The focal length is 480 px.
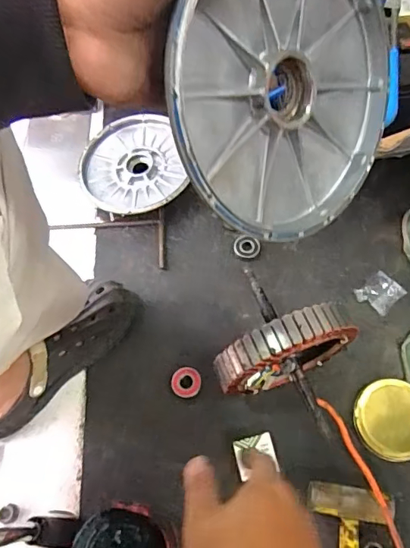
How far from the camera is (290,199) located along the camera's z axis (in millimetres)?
401

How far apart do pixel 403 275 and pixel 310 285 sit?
16.4 centimetres

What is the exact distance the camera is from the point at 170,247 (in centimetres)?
87.2

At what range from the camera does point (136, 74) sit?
30.0 centimetres

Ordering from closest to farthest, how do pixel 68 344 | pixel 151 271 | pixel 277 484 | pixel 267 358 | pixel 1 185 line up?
pixel 277 484, pixel 1 185, pixel 267 358, pixel 68 344, pixel 151 271

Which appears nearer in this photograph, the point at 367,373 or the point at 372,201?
the point at 367,373

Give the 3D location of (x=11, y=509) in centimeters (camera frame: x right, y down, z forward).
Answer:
(-27.3, 33.5, 70.8)

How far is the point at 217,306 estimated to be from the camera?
0.818 meters

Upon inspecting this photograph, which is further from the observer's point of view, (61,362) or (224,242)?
(224,242)

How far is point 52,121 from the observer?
1.016 m

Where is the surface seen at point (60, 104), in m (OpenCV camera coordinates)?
(-0.088, -0.105, 0.296)

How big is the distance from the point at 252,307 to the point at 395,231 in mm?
304

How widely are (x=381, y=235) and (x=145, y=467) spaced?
0.557 m

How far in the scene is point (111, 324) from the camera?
2.443ft

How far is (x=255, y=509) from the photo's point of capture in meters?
0.295

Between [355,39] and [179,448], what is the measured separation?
0.584m

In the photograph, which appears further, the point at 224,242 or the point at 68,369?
the point at 224,242

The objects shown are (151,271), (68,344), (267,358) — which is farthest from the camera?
(151,271)

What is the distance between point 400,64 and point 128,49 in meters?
0.680

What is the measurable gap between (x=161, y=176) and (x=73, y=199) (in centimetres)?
19.5

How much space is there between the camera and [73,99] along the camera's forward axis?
0.294 metres

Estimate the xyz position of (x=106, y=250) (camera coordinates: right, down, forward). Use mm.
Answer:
(-175, -43, 874)

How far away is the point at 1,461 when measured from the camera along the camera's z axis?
744 mm
